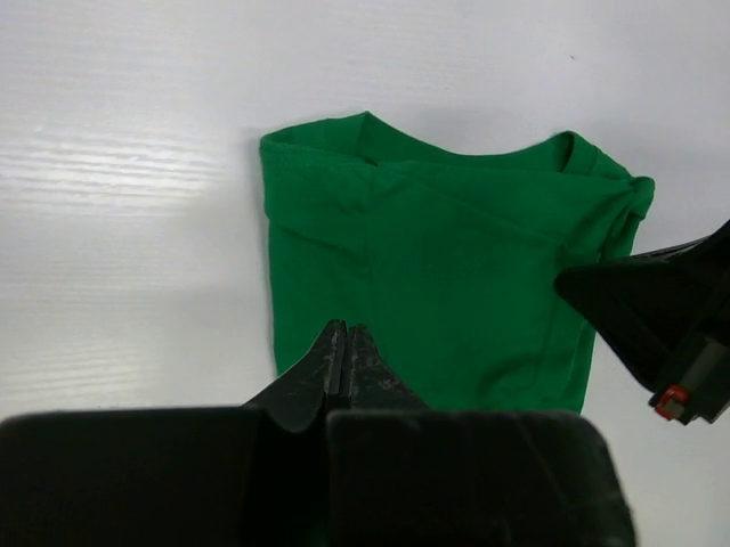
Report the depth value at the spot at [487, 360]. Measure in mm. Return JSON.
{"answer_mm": 311}
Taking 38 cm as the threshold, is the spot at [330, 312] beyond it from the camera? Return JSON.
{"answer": false}
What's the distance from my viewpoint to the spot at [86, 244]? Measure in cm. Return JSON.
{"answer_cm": 22.6}
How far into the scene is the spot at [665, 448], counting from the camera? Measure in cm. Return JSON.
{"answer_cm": 38.0}
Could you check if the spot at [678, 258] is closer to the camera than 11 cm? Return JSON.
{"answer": false}
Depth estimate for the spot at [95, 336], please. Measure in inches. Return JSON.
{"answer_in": 9.2}
